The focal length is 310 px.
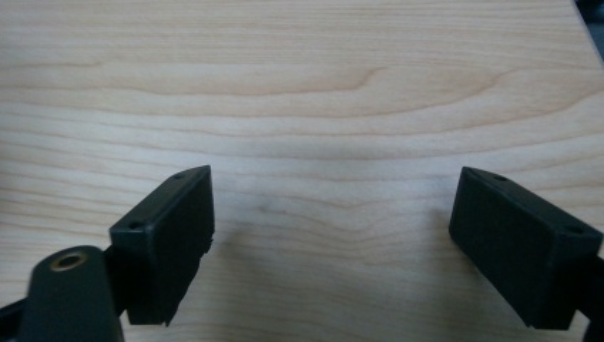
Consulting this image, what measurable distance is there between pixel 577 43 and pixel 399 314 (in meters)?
0.143

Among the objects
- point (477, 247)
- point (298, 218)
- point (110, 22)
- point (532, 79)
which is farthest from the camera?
point (110, 22)

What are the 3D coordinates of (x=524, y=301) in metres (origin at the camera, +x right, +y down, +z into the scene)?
(0.048, 0.028, 0.066)

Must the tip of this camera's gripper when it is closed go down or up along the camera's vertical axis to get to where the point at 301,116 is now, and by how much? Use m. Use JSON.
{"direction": "up", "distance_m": 0.029}

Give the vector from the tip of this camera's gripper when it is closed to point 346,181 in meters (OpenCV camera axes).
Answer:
(0.008, -0.002, 0.002)

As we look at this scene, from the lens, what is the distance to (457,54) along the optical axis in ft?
0.453

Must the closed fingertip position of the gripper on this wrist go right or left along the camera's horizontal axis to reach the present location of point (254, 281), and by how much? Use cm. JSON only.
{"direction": "left", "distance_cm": 2.4}

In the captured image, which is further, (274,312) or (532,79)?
(532,79)

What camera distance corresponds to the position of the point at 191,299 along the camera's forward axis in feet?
0.328

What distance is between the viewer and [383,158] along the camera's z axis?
117 mm

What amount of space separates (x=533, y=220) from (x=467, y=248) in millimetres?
29

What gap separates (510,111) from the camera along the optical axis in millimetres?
123

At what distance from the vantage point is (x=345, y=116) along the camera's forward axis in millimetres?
127

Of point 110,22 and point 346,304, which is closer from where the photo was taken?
point 346,304

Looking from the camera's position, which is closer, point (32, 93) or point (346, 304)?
point (346, 304)

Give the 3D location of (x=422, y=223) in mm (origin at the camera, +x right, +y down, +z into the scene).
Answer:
(41, 18, 106)

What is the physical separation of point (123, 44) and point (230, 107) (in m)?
0.075

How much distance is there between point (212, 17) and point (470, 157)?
14.1 centimetres

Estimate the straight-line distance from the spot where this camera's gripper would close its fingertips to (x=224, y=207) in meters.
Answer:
0.037

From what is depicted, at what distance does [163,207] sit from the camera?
0.068 metres

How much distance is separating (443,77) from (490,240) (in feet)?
0.270

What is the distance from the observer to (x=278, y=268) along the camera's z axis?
0.335 ft

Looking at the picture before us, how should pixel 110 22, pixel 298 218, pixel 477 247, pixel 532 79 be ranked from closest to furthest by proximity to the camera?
pixel 477 247 < pixel 298 218 < pixel 532 79 < pixel 110 22

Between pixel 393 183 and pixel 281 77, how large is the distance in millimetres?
68

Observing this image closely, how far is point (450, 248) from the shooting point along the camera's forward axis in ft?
0.334

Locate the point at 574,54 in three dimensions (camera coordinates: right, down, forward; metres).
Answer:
(0.119, -0.051, 0.134)

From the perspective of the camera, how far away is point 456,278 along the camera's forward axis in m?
0.098
